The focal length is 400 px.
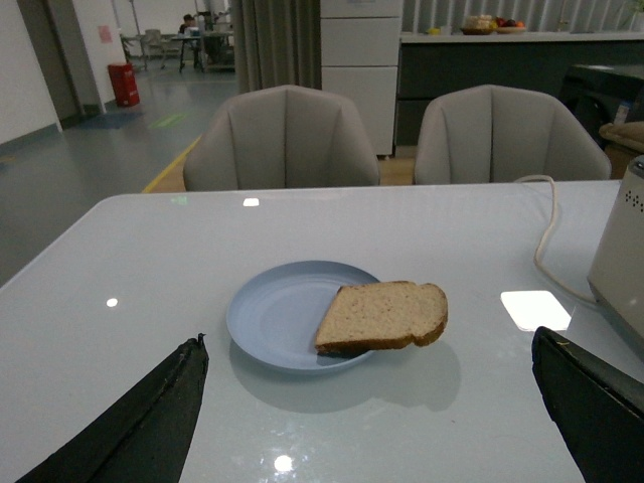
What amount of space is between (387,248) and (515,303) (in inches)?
8.17

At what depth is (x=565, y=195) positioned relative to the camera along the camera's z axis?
807mm

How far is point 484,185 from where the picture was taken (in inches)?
33.87

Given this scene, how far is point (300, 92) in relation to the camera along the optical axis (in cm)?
101.2

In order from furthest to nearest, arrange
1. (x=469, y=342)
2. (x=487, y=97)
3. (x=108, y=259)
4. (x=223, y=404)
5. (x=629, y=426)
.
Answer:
(x=487, y=97)
(x=108, y=259)
(x=469, y=342)
(x=223, y=404)
(x=629, y=426)

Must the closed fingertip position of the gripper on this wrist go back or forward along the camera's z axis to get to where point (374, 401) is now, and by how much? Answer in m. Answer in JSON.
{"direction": "forward", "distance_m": 0.290}

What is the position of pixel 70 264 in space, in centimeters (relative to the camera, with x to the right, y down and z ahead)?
(-39.8, 2.8, 62.9)

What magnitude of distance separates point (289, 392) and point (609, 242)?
1.352 feet

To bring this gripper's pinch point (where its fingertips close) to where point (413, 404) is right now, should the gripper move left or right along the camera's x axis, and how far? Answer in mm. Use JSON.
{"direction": "right", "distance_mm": 79}

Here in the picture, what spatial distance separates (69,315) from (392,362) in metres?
0.42

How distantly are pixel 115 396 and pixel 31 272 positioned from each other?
68.3cm

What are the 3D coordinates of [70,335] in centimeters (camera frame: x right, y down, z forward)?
(-30.8, 10.9, 48.7)

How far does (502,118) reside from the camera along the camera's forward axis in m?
1.02

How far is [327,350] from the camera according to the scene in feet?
1.39

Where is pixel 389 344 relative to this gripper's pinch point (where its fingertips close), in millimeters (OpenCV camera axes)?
(58, 76, 296)

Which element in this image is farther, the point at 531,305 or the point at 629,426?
the point at 531,305

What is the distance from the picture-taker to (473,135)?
3.326 ft

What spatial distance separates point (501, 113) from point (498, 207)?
0.39 meters

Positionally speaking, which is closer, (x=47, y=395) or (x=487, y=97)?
(x=47, y=395)

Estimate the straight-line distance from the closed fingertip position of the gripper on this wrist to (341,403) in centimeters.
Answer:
31.8

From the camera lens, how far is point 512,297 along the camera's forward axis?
0.53 meters

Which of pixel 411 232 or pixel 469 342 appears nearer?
pixel 469 342

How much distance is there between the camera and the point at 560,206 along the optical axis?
76.1cm

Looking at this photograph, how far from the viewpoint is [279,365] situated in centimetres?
39.8

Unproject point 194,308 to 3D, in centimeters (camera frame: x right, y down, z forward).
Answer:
(-16.6, 8.0, 52.1)

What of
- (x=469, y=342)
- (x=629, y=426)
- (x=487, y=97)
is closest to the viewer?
(x=629, y=426)

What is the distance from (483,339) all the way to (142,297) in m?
0.44
